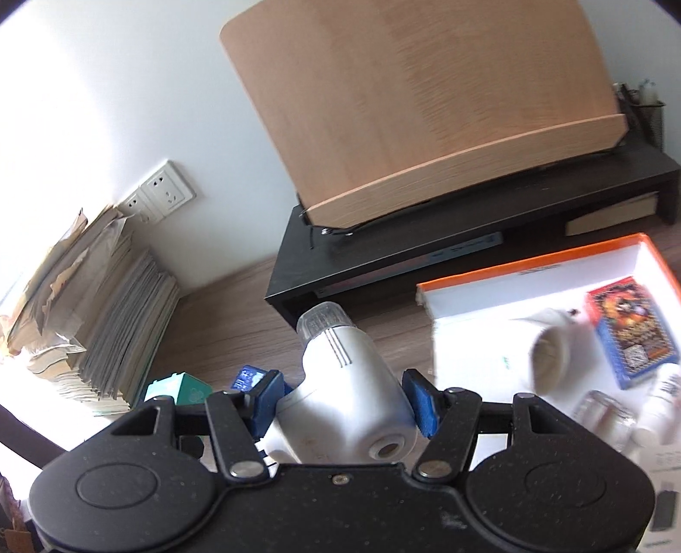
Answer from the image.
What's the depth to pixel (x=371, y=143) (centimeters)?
I'd say 30.2 centimeters.
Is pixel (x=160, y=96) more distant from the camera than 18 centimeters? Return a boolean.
True
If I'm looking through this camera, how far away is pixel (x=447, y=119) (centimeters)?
Maybe 27.7 centimeters.
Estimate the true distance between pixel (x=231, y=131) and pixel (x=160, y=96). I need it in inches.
That's roughly 5.4 inches.
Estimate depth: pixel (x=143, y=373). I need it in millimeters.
About 485 millimeters from the camera.
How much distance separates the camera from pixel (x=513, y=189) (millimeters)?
I'd estimate 271 millimeters.
